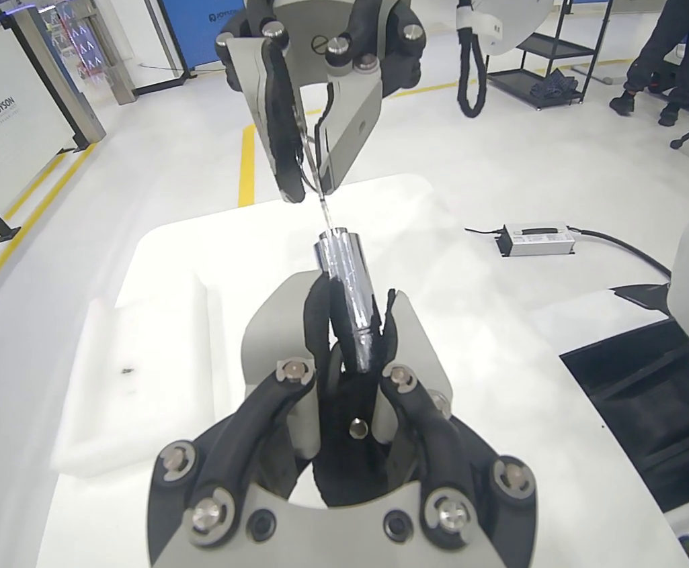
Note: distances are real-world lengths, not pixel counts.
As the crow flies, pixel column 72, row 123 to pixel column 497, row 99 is 3.9 metres.
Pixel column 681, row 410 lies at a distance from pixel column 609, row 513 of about 0.5 metres.
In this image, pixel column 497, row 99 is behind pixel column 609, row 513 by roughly 2.3 metres.
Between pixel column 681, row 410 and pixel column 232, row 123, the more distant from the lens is pixel column 232, row 123.
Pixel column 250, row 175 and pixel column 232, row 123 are 1.1 metres apart.
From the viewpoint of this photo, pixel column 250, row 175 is 2.1 metres away.
